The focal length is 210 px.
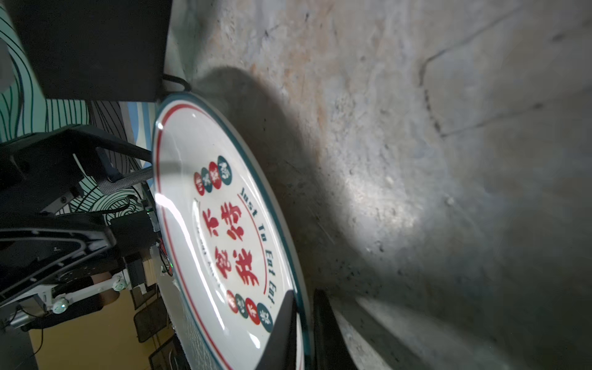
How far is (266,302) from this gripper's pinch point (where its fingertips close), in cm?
4.5

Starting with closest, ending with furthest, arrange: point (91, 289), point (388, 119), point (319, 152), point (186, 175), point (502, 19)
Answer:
point (502, 19), point (388, 119), point (319, 152), point (186, 175), point (91, 289)

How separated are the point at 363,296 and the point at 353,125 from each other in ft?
0.208

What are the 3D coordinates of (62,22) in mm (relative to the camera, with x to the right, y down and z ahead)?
(-98, -61, 84)

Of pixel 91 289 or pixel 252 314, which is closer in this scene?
pixel 252 314

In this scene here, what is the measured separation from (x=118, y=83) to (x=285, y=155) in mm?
105

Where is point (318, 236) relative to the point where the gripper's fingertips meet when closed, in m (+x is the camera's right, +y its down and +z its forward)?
(0.007, -0.028, 0.001)

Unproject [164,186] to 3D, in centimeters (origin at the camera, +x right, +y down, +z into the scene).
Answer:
(-13.4, 0.3, 20.2)

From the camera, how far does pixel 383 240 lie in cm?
7.4

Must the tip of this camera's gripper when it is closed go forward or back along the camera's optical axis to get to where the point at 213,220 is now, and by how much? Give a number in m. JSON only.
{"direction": "forward", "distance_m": 0.067}

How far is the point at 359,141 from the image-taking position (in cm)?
7.2

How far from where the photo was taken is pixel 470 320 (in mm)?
60

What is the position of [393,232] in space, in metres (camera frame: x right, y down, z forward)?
(0.031, 0.016, 0.071)

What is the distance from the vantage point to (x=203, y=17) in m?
0.124

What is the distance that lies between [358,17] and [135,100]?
13.9cm

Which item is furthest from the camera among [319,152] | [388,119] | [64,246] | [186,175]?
[186,175]

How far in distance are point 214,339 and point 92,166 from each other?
7.80 inches

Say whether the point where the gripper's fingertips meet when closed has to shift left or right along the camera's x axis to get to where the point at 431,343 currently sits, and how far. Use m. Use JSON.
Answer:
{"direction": "right", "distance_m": 0.043}

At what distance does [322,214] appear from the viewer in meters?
0.091

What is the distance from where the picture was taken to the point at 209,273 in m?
0.195

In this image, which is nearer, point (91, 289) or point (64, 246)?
point (64, 246)

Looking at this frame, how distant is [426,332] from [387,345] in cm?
1.9

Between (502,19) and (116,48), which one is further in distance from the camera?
(116,48)

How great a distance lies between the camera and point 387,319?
0.262 ft

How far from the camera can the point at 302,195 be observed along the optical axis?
0.321ft

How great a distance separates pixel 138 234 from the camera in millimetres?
346

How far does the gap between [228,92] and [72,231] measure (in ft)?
0.406
